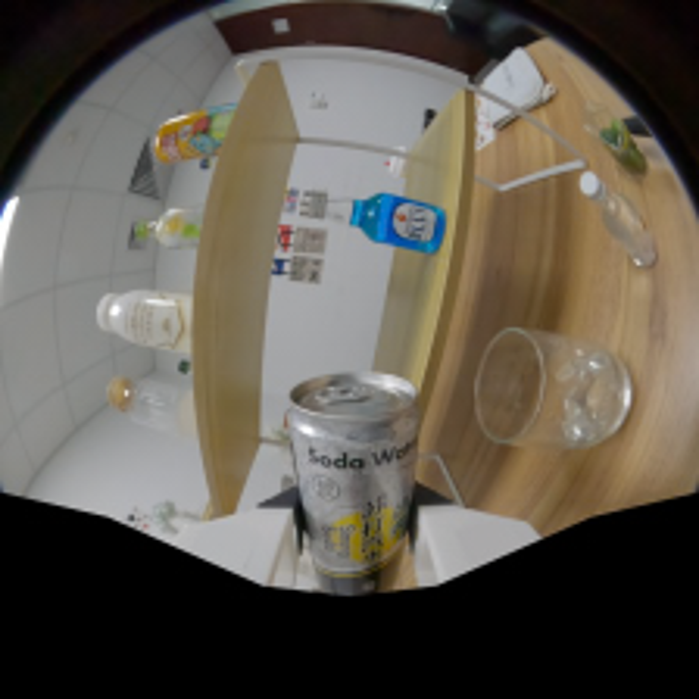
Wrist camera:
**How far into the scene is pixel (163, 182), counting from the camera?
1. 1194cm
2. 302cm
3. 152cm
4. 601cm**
3. 152cm

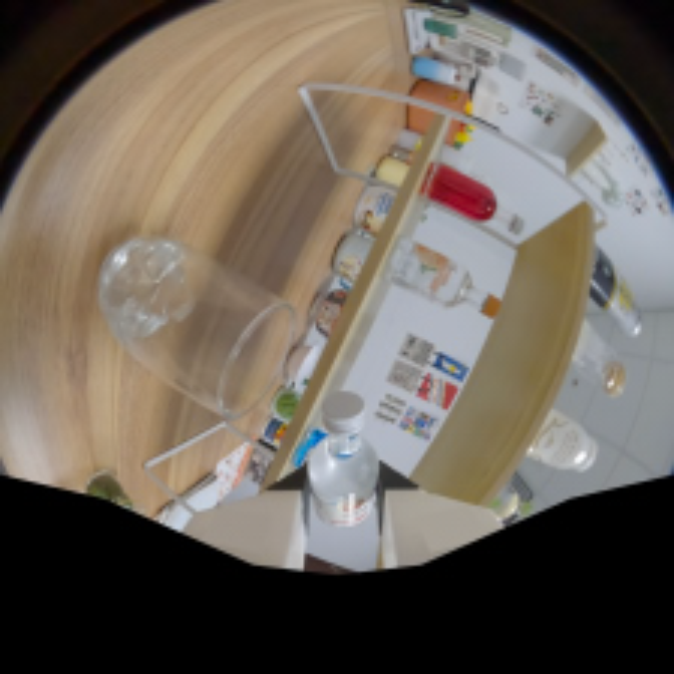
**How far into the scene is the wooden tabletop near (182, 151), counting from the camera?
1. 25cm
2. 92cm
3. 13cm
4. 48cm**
3. 13cm

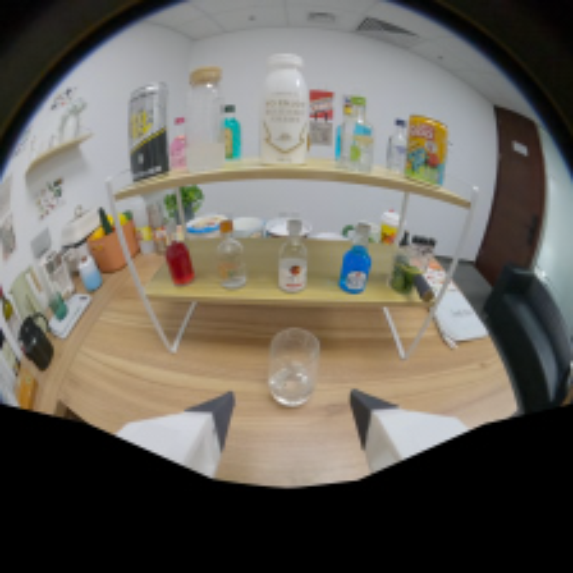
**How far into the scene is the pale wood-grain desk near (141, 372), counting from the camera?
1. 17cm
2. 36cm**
2. 36cm

